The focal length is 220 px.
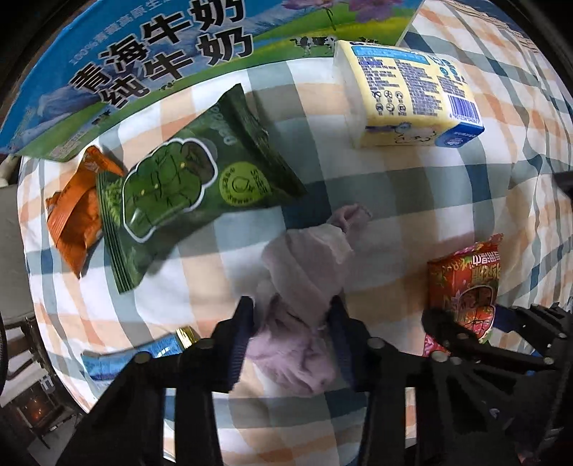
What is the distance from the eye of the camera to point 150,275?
127mm

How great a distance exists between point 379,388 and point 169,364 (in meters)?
0.074

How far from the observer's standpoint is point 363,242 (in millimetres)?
126

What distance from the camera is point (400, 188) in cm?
12.3

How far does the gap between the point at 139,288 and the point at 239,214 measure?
90 mm

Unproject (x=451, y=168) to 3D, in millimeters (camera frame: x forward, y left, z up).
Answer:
(120, -117, 53)

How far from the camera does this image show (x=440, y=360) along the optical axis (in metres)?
0.060

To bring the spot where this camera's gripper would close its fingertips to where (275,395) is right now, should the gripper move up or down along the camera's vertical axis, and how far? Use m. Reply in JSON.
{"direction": "down", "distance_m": 0.076}

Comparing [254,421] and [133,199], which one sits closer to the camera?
[133,199]

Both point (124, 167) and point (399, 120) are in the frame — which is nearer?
point (399, 120)

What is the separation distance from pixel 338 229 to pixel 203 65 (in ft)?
0.456

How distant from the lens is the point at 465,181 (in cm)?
12.0

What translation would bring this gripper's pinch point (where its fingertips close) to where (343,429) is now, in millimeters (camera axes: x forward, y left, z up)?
(0, -46, -121)

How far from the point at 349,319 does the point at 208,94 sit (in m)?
0.163

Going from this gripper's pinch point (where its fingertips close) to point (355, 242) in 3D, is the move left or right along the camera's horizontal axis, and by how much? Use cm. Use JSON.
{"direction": "right", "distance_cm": 4.0}

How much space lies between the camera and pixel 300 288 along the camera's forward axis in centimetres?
10.6

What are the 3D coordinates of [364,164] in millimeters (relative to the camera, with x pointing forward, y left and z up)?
(122, -46, 48)

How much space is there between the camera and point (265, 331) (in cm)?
10.8

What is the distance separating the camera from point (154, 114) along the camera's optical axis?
122 millimetres

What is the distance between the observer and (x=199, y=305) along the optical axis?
129mm

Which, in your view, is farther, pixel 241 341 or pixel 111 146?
pixel 111 146

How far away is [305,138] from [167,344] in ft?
0.529

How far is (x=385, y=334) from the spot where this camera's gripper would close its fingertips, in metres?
0.072

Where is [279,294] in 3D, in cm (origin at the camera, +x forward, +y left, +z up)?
(10.8, 0.4, -2.5)

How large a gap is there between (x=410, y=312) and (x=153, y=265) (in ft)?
0.584
